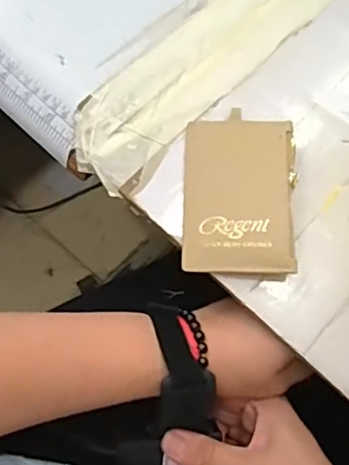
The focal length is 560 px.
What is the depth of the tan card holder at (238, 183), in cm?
38.4
